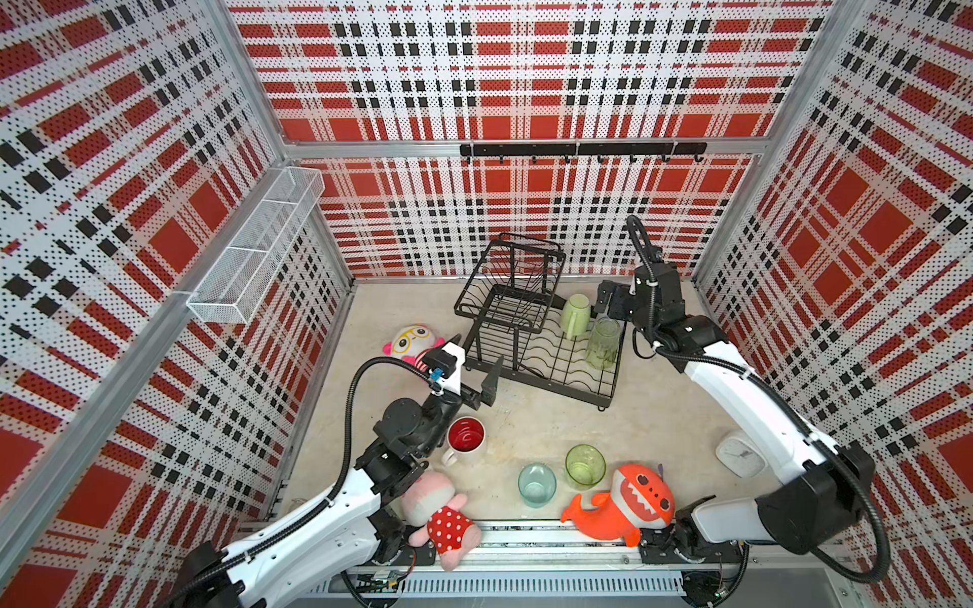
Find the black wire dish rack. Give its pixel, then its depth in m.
(515, 333), 0.823 m
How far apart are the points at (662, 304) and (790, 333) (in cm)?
53.4
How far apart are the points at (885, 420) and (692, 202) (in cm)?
66.5
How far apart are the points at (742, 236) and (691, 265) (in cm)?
19.5
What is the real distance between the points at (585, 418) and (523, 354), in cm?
23.0
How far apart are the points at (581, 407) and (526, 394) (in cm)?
14.3
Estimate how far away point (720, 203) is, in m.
1.05
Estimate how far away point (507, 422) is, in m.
0.92
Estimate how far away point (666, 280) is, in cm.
55.9
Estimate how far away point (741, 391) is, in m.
0.47
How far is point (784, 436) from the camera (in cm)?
43.2
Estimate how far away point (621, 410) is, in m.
0.94
